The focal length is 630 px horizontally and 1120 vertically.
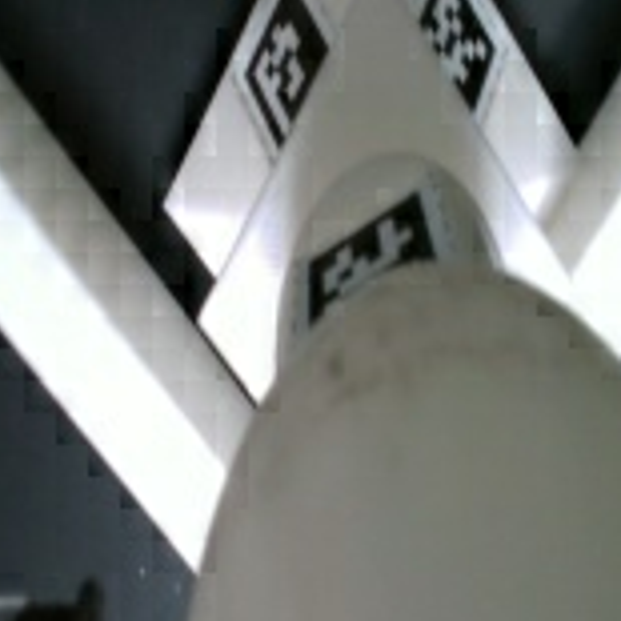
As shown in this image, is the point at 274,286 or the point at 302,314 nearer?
the point at 302,314

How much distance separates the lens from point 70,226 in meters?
0.170

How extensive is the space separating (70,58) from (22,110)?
1.5 centimetres

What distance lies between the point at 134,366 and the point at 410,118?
0.084m

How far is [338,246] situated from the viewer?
0.305 feet

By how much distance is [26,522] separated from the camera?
21.4cm

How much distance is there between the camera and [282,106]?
0.171 meters

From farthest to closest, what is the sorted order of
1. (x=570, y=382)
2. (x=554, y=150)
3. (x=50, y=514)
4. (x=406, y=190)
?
(x=50, y=514), (x=554, y=150), (x=406, y=190), (x=570, y=382)

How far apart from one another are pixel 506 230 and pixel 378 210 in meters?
0.048

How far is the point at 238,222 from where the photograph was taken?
181 mm

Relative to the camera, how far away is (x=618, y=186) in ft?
0.527

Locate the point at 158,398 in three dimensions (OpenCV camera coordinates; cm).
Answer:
(-4.0, 1.3, 16.9)

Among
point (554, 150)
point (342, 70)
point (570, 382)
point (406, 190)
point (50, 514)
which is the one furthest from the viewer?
point (50, 514)

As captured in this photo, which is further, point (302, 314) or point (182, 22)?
point (182, 22)

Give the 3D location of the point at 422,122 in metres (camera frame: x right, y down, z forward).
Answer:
(0.022, -0.021, 0.124)

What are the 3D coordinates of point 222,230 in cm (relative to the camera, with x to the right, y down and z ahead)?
(-2.5, -1.3, 18.2)

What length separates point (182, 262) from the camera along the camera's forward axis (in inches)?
7.65

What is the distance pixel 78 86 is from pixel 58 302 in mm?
41

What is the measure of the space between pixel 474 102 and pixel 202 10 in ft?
0.253

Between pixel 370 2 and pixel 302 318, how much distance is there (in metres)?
0.047

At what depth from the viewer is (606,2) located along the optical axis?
17.5cm

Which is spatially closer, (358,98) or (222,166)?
(358,98)

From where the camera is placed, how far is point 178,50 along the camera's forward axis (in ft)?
0.596
